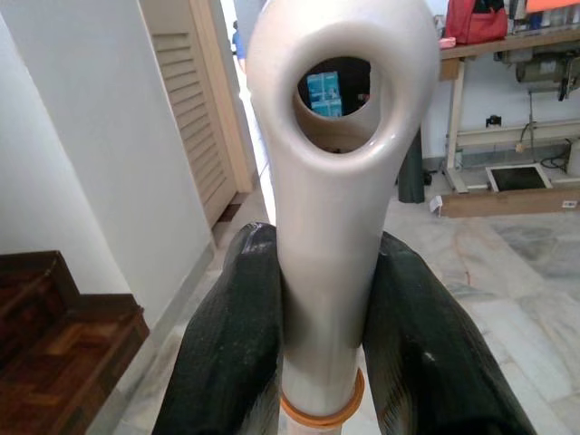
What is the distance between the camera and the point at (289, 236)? 6.8cm
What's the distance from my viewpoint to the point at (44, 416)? 82.9cm
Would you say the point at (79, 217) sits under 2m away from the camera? Yep
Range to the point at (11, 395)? 89.1cm
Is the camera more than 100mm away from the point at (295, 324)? Nope
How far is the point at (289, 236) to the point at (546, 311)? 131.8cm
